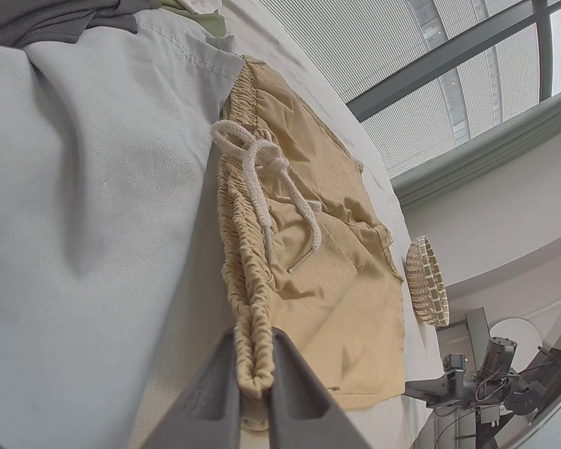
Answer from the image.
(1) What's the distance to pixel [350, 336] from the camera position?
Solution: Approximately 23.8cm
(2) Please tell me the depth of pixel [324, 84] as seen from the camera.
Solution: Approximately 85.4cm
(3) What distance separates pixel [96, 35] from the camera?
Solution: Approximately 8.3cm
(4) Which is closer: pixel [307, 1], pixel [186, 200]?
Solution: Pixel [186, 200]
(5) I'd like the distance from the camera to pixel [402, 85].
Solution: Approximately 118.6cm
